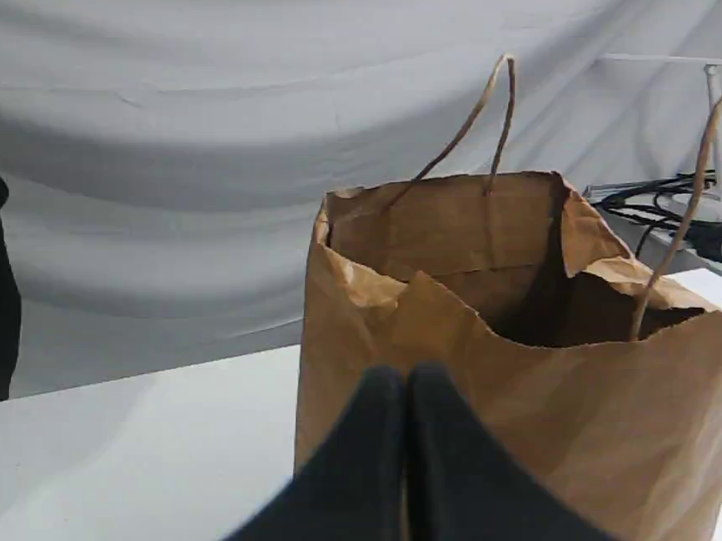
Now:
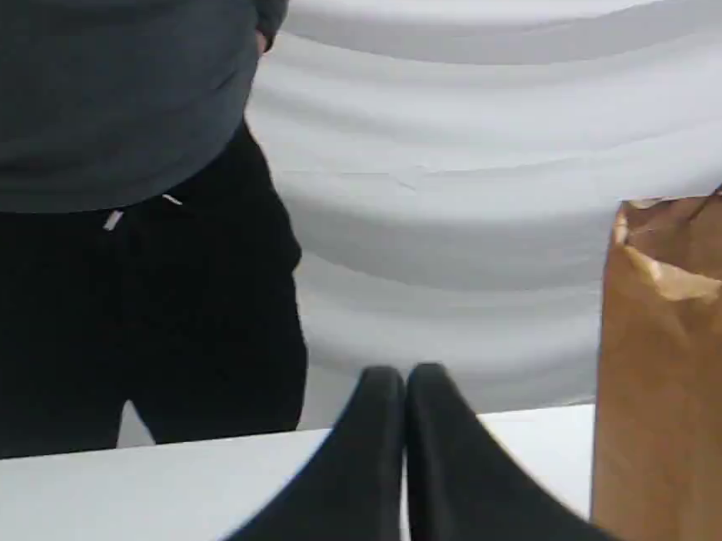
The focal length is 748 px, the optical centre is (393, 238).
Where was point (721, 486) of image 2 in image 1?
hidden
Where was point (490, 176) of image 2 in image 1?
[228, 97]
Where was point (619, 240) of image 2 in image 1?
[319, 239]
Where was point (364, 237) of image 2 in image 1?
[87, 159]
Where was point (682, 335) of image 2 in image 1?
[368, 338]
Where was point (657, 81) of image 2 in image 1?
[392, 7]
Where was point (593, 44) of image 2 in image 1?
out of view
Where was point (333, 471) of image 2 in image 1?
on the gripper
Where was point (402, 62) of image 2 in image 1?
out of view
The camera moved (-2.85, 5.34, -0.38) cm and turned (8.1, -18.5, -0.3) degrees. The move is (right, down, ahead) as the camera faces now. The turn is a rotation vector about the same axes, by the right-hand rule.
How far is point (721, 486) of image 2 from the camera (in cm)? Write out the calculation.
Same point in image 1: hidden, so can't triangulate
Depth by eye ~ 31.3 cm
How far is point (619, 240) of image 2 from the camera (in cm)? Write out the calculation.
Same point in image 1: (319, 239)
Lens distortion: small
Without the rotation = (319, 239) rotated by (-8.1, 18.5, 0.3) degrees = (564, 348)
Shift in y = 348 - 240 = 108 px
Pixels from centre = 348 - 238 = 110 px
Depth = (focal length * move down - pixels from centre * move ahead) / shift = (748 * 5.34 - 110 * (-0.38)) / 108 = (3994.32 - (-41.8)) / 108 = 4036.12 / 108 = 37.4 cm
